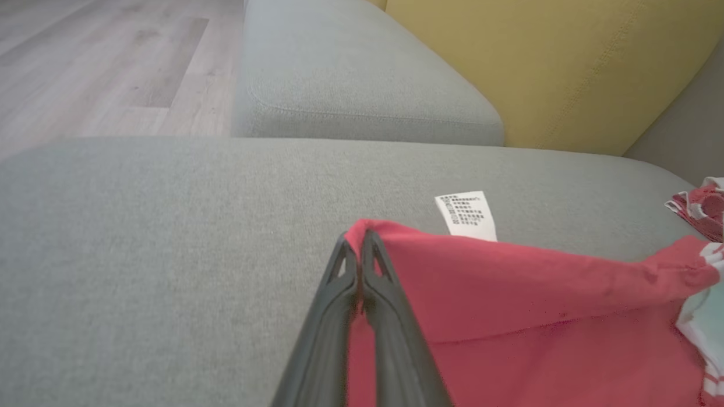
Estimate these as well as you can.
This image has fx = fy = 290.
the yellow backrest @ (567, 63)–the spot at (150, 296) distance: 730 mm
distance camera to the spot at (115, 36): 1376 mm
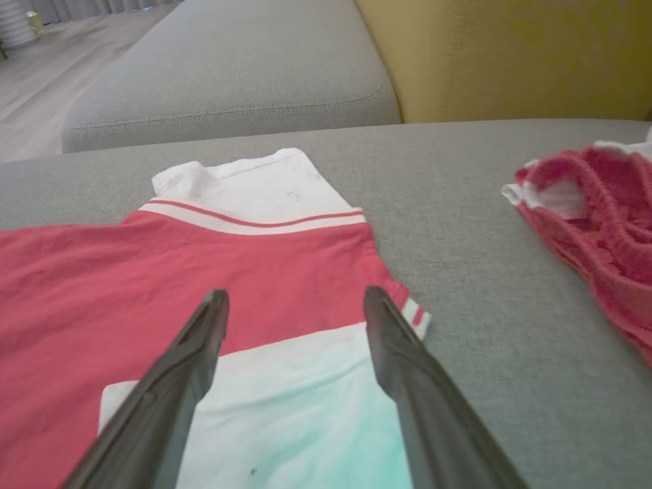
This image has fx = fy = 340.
the spot at (209, 237)–the yellow cushion @ (534, 54) distance: 427 mm
distance camera to the yellow cushion @ (534, 54): 416 mm
